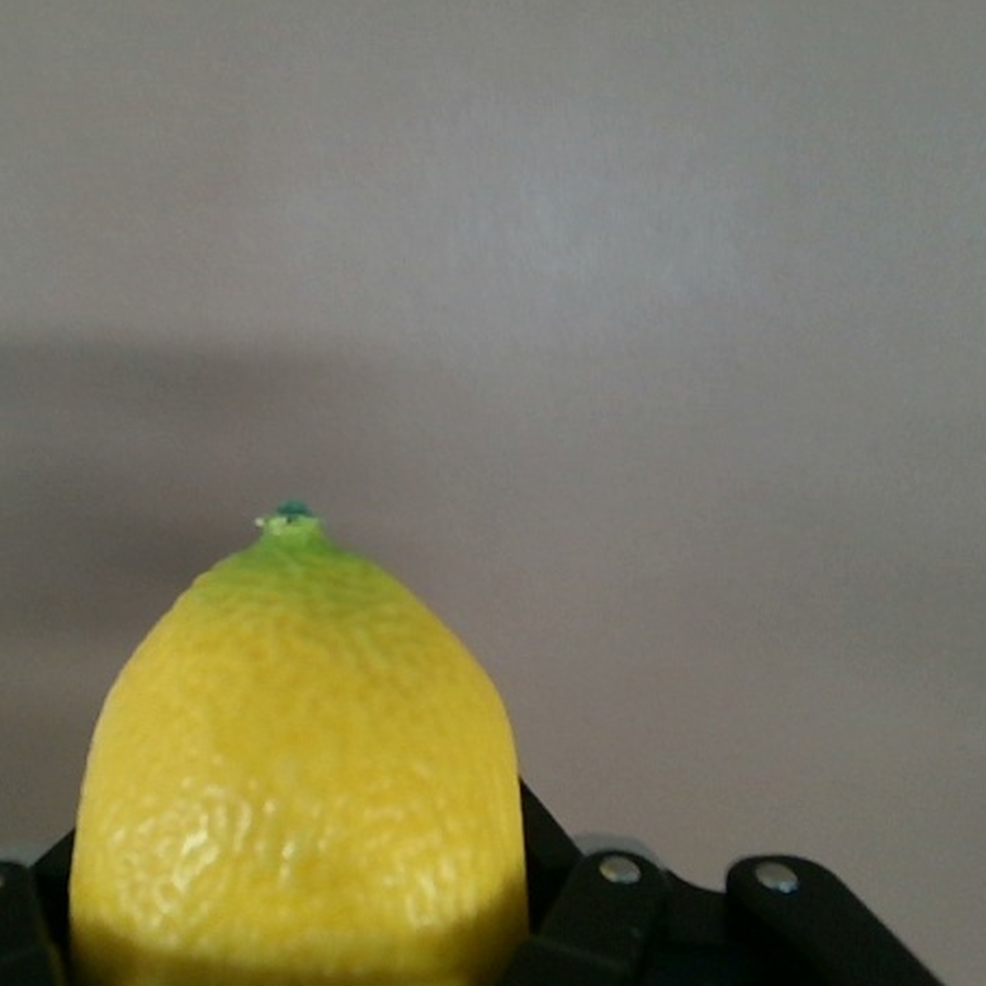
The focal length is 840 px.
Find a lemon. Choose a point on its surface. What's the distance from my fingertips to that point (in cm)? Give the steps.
Where the fingertips would meet: pixel (331, 774), depth ≈ 16.4 cm
Lemon: pixel (302, 800), depth ≈ 9.0 cm
Ahead = object depth − fingertip depth = 9.0 − 16.4 = -7.4 cm
Right of the fingertips ≈ 0.2 cm
Down from the fingertips ≈ -2.4 cm
Distance = √(ahead² + right² + down²) = √((-7.4)² + 0.2² + (-2.4)²) = 7.8 cm
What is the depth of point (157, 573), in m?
0.398
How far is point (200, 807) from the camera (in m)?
0.091
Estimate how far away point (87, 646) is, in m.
0.405
